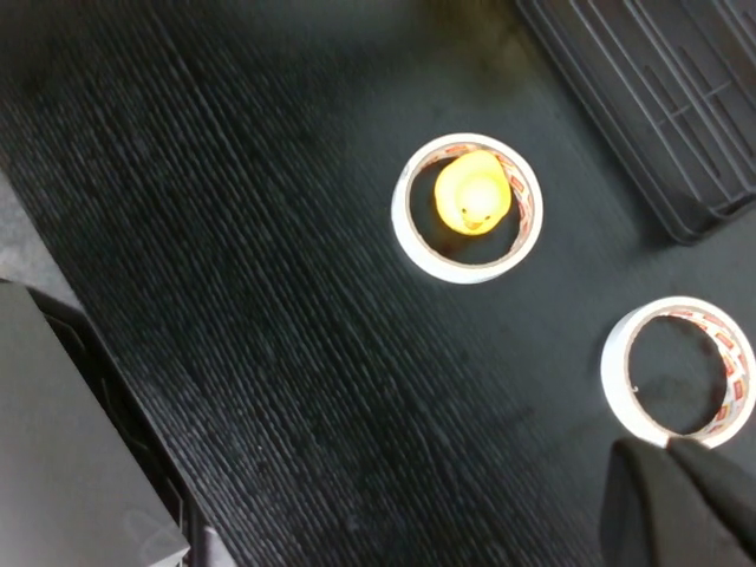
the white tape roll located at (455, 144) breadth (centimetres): 10
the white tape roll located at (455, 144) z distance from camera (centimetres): 46
